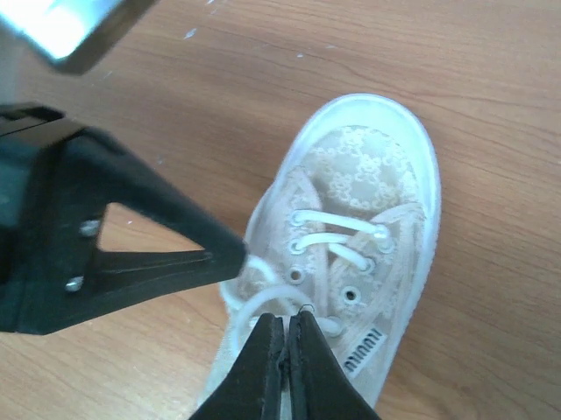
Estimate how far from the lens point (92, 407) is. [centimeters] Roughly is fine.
About 21 centimetres
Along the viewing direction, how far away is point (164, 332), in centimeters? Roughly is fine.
About 21 centimetres
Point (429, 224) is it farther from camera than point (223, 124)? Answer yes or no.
No
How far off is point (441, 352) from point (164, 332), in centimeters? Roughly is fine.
About 16 centimetres
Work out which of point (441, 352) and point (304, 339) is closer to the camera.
Point (304, 339)
